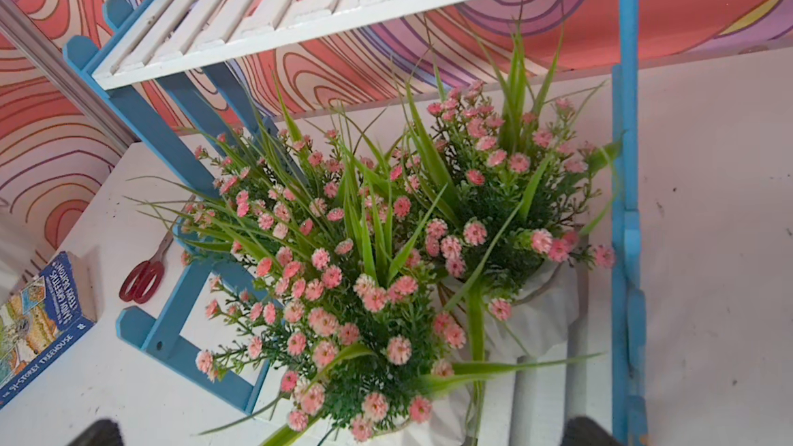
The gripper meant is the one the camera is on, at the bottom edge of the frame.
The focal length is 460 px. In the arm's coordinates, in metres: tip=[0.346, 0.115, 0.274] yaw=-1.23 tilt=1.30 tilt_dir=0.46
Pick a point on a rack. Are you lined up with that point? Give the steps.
Rack: pixel (197, 22)
Spot straight below the gripper: below the image
Error right in the image ≈ -0.082 m
Error up in the image ≈ 0.207 m
Image right, in the arm's axes = (cos(yaw), sin(yaw)) = (cos(-1.23), sin(-1.23)) = (0.334, -0.942)
Image up, in the arm's axes = (-sin(yaw), cos(yaw)) = (0.942, 0.334)
Move = error right · image right + error up · image up = -0.082 · (0.334, -0.942) + 0.207 · (0.942, 0.334) = (0.168, 0.146) m
New position = tip + move = (0.346, 0.115) + (0.168, 0.146) = (0.514, 0.261) m
Distance to move = √(0.168² + 0.146²) = 0.223 m
Lined up (within 0.02 m)? 0.223 ≥ 0.02, so no
